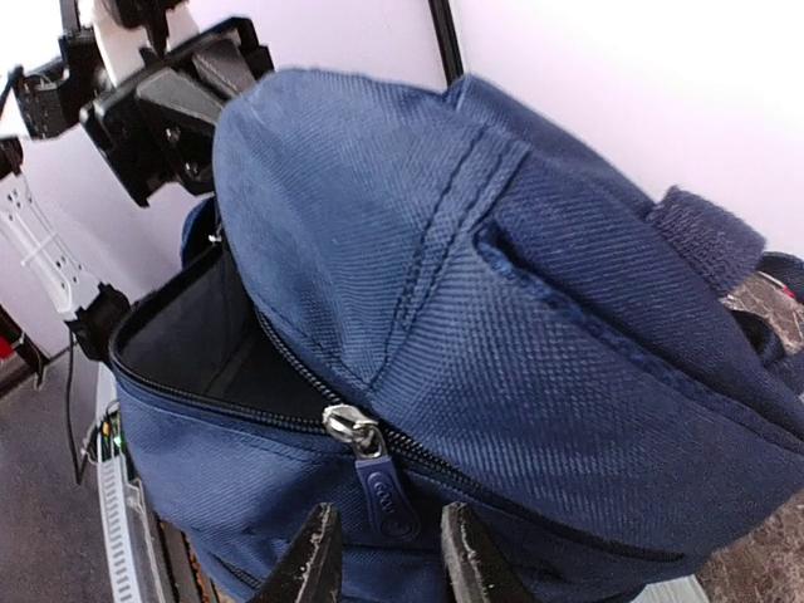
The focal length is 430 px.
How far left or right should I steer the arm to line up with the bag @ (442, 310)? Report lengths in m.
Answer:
Right 0.008 m.
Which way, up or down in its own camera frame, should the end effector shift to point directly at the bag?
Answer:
Up.
